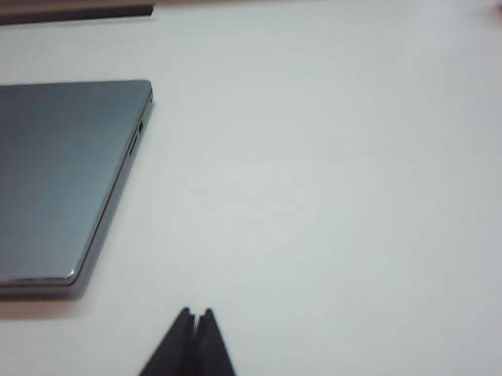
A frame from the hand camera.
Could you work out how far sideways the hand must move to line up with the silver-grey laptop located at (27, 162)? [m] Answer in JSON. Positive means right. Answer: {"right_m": -0.151}
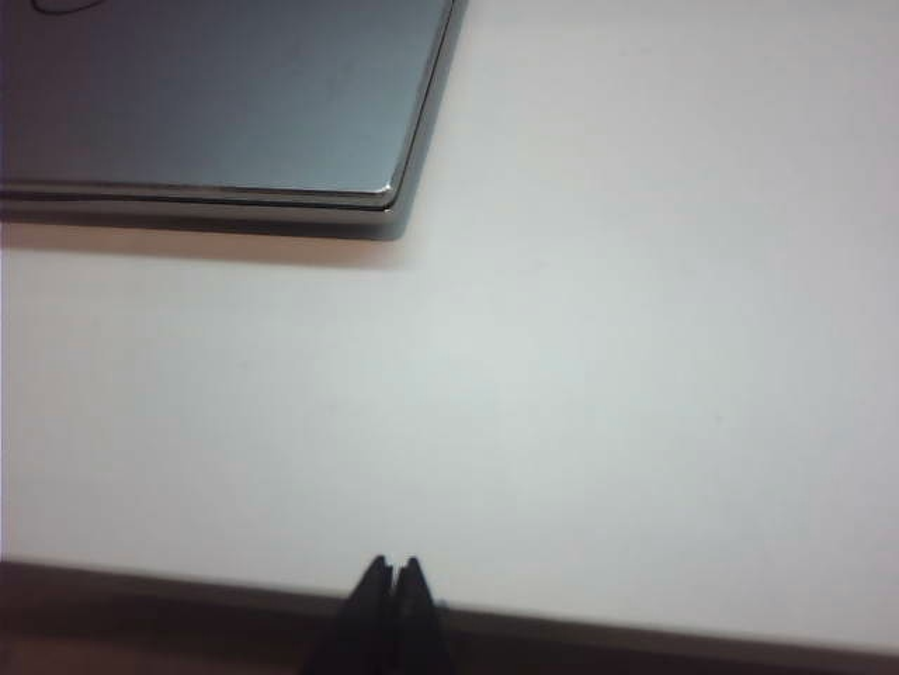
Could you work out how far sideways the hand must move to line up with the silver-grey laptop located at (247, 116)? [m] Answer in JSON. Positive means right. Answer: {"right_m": -0.063}
